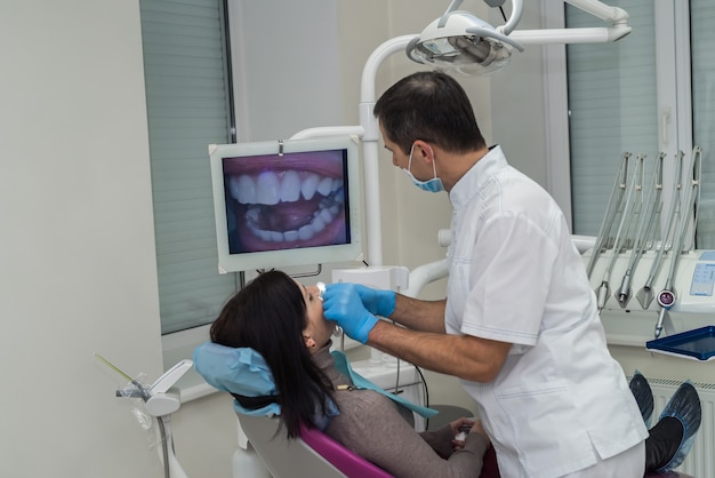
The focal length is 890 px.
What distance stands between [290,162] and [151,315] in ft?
1.91

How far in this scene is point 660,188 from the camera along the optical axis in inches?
101

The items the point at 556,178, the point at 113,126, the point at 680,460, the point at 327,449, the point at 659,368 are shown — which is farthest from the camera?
the point at 556,178

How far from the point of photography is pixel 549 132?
10.9 feet

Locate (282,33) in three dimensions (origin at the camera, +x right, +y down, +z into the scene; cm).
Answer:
(-25, -68, 294)

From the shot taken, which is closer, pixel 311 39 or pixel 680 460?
pixel 680 460

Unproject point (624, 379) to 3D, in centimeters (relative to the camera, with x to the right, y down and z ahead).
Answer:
(50, 26, 168)

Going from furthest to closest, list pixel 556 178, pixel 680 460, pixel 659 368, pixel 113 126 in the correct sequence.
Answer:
pixel 556 178
pixel 659 368
pixel 113 126
pixel 680 460

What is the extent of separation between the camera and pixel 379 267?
7.33 ft

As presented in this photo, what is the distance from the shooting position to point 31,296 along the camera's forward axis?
2016 millimetres

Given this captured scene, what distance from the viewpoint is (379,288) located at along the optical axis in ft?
7.06

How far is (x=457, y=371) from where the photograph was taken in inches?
61.2

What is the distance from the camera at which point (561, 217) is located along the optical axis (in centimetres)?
159

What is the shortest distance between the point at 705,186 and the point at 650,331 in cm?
59

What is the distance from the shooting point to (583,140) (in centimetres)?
328

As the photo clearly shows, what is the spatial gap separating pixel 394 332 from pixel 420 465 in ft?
0.81

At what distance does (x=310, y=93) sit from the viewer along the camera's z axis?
290 cm

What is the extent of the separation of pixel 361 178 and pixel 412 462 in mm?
1433

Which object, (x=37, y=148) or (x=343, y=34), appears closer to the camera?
(x=37, y=148)

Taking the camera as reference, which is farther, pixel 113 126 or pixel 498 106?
pixel 498 106

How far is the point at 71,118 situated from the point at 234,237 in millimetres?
484

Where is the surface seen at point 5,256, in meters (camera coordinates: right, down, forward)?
(-0.78, 0.04, 1.97)

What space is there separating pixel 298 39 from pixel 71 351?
1.31 meters
